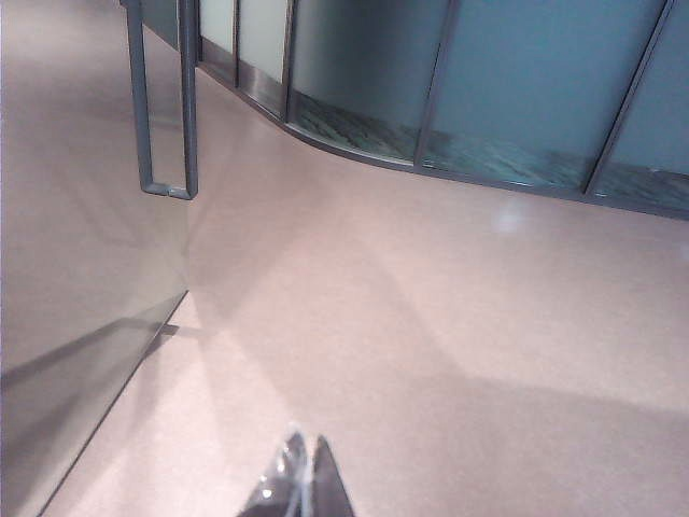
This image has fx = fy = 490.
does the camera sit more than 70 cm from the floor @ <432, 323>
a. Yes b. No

a

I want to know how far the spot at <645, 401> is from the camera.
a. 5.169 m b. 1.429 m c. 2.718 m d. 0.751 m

b

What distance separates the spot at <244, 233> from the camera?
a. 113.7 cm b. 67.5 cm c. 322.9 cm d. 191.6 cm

d

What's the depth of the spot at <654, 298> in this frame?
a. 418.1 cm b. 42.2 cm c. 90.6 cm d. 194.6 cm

d

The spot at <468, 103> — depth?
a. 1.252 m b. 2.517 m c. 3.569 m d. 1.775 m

b

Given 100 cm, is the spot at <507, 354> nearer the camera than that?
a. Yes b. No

b

